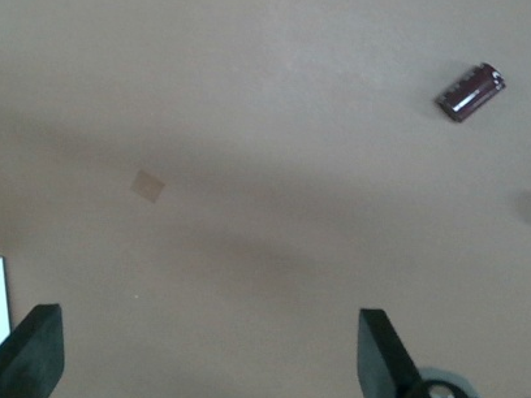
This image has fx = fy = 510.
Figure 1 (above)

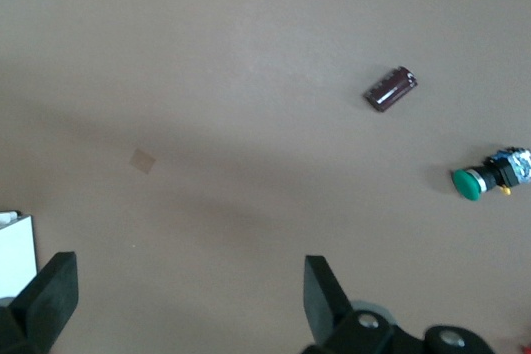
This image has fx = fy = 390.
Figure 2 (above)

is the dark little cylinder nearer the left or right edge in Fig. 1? right
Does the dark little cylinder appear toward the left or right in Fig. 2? right
